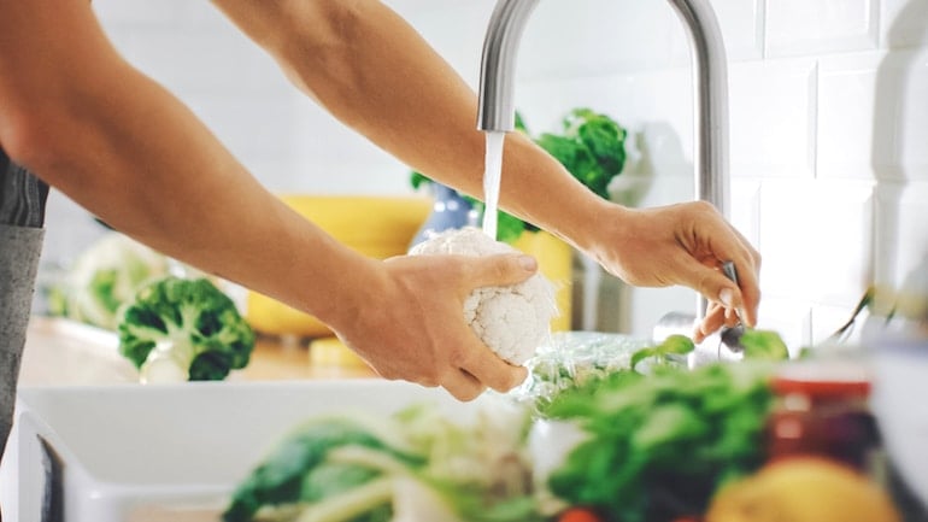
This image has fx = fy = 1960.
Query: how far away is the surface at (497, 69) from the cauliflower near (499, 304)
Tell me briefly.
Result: About 20 cm apart.
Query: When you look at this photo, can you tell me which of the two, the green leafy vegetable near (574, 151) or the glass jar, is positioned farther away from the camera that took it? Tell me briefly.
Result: The green leafy vegetable is the farther one.
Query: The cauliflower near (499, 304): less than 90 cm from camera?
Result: no
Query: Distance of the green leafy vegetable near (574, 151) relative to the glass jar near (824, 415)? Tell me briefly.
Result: Approximately 99 cm.
